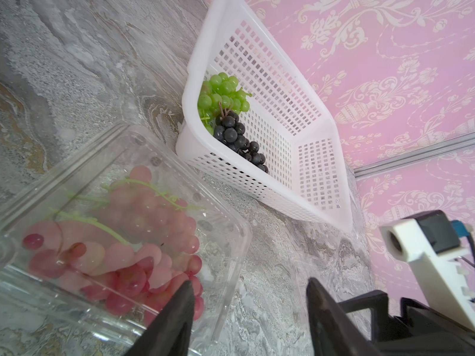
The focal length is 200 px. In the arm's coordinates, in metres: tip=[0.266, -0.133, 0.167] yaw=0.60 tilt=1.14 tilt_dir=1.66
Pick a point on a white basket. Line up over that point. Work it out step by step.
White basket: at (316, 172)
Going straight down, the gripper lands at: (132, 282)
Error right in the image ≈ 0.313 m
Error up in the image ≈ 0.200 m
Image right, in the arm's axes = (cos(yaw), sin(yaw)) = (cos(0.60), sin(0.60)) = (0.825, 0.565)
Image up, in the arm's axes = (-sin(yaw), cos(yaw)) = (-0.565, 0.825)
Move = error right × image right + error up × image up = 0.313 × (0.825, 0.565) + 0.200 × (-0.565, 0.825) = (0.145, 0.342) m
New position = tip + move = (0.266, -0.133) + (0.145, 0.342) = (0.411, 0.209) m
Distance to move = √(0.145² + 0.342²) = 0.371 m
Already lined up (within 0.02 m)? 0.371 ≥ 0.02, so no
